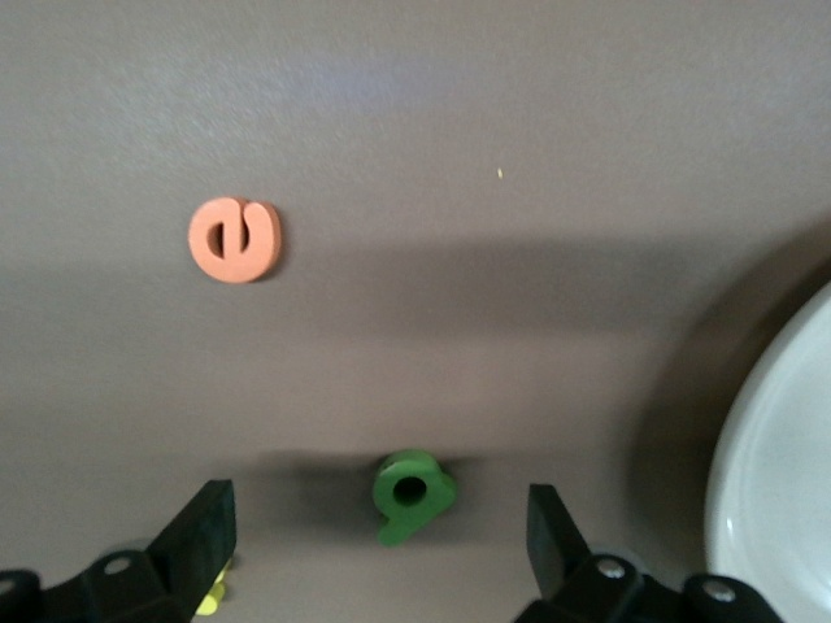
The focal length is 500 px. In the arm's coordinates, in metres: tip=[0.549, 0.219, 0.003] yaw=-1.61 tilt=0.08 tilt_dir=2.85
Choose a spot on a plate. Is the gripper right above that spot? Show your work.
Plate: at (769, 489)
Where the gripper would land: (386, 492)
Offset right in the picture ~ 0.125 m
Offset up in the picture ~ 0.000 m
Picture right, in the arm's axes = (cos(yaw), sin(yaw)) = (cos(-1.61), sin(-1.61)) = (-0.039, -0.999)
Picture up, in the arm's axes = (-sin(yaw), cos(yaw)) = (0.999, -0.039)
Move = offset right * picture right + offset up * picture up = 0.125 * (-0.039, -0.999) + 0.000 * (0.999, -0.039) = (-0.005, -0.125) m
Target = tip + move = (0.549, 0.219) + (-0.005, -0.125) = (0.544, 0.094) m
Distance to move = sqrt((-0.005)**2 + (-0.125)**2) = 0.125 m
Lined up (within 0.02 m)? 0.125 >= 0.02, so no
